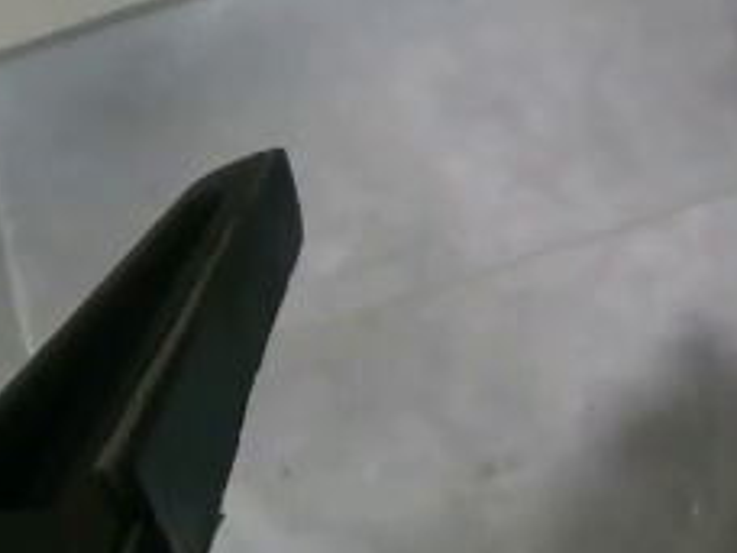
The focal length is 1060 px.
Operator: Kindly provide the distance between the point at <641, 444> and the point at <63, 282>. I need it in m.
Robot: ~0.418 m
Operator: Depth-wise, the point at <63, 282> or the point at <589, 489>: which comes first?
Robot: The point at <589, 489>
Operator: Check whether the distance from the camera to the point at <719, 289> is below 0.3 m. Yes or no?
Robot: No
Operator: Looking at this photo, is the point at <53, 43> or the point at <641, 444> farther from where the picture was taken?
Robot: The point at <53, 43>
